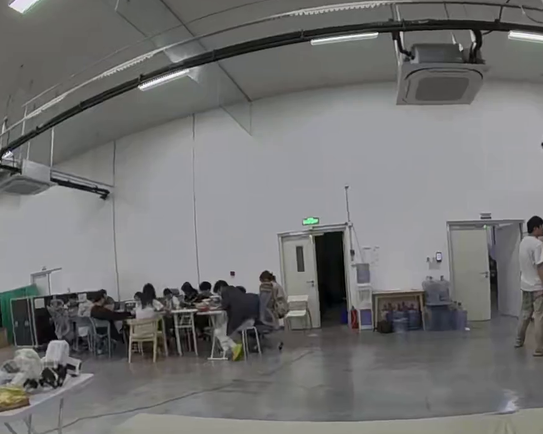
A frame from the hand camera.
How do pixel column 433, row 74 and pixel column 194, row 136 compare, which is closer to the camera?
pixel column 433, row 74
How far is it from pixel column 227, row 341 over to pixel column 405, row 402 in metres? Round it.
2.9 m
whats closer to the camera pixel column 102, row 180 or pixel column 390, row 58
pixel column 390, row 58
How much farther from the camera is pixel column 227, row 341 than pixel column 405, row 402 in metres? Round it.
2.3 m
